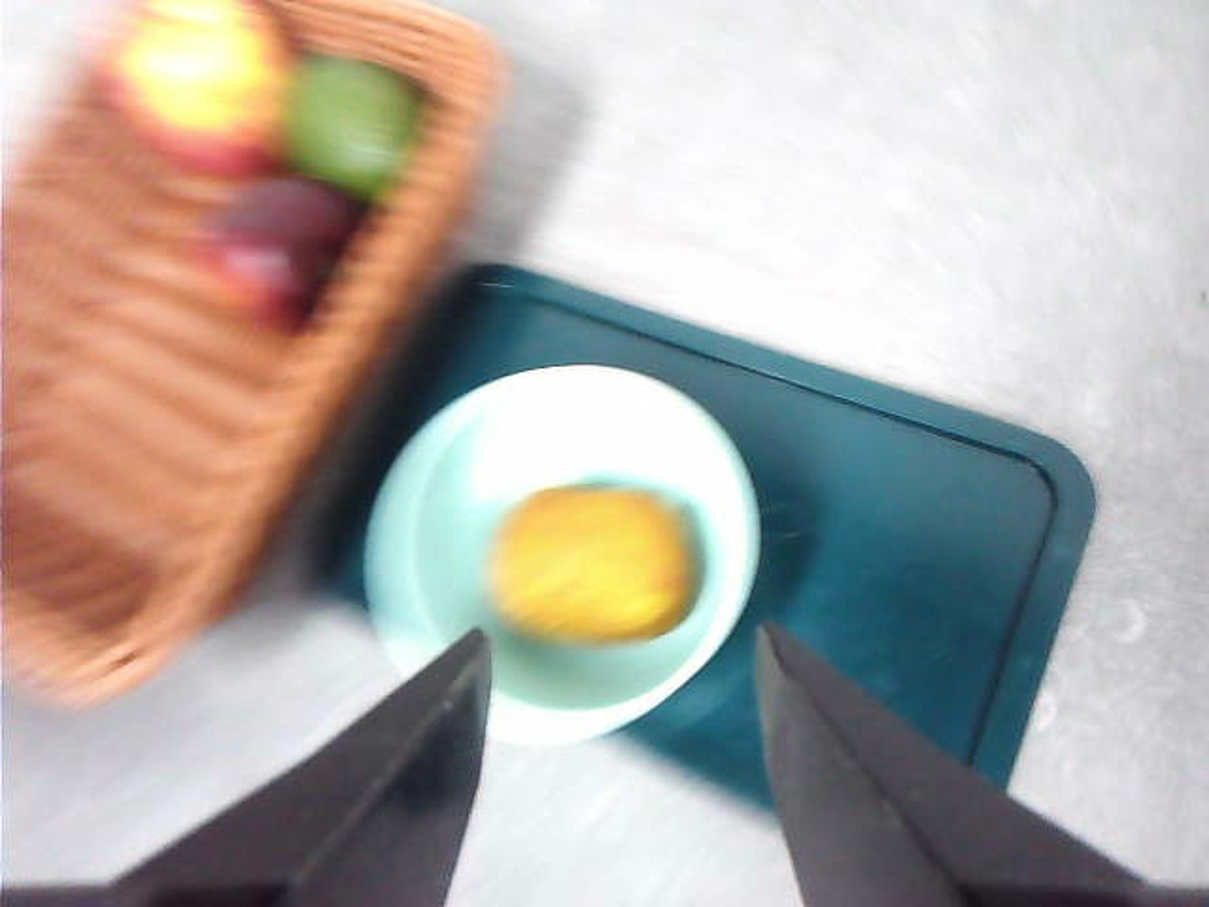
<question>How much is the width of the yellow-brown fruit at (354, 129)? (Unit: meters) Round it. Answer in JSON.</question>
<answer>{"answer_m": 0.05}</answer>
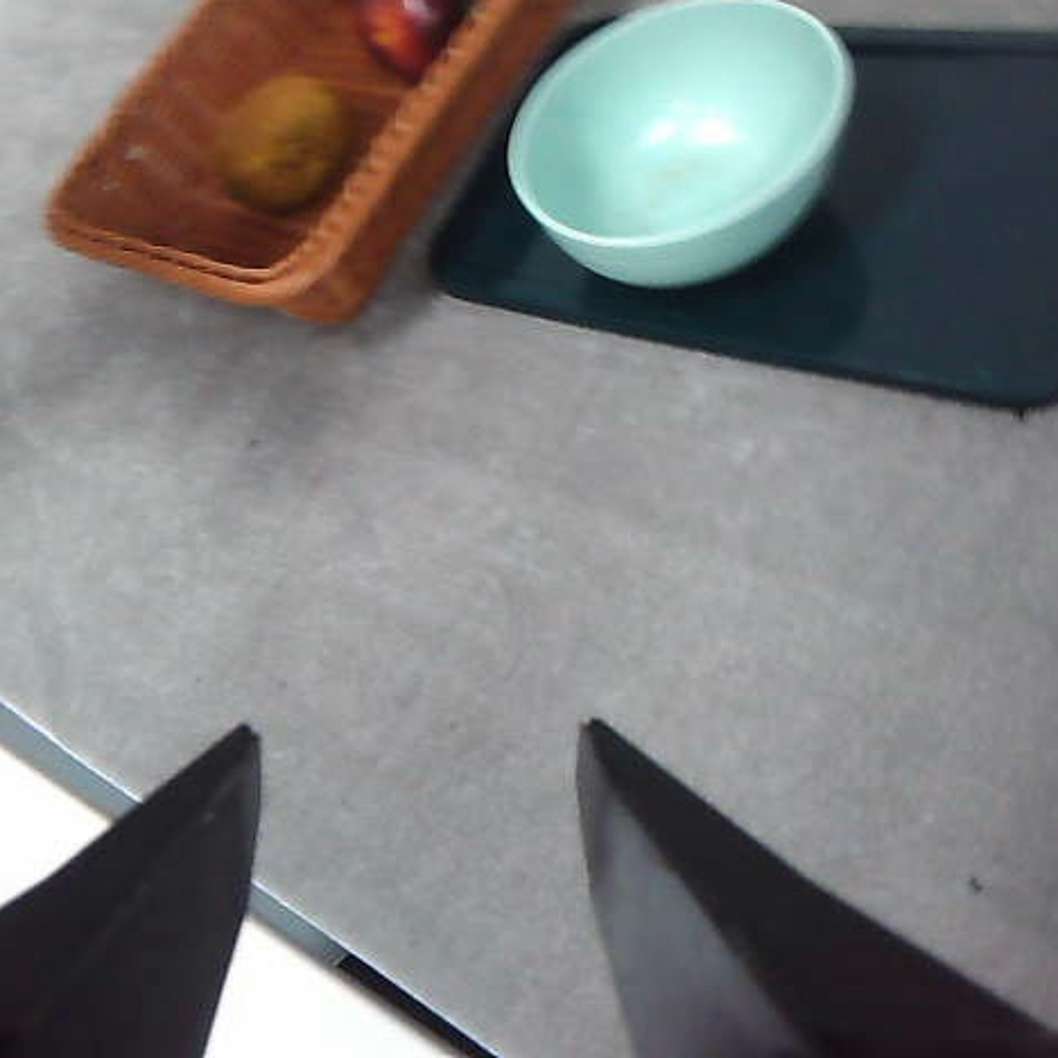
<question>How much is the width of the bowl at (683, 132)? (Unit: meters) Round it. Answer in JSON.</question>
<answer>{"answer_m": 0.12}</answer>
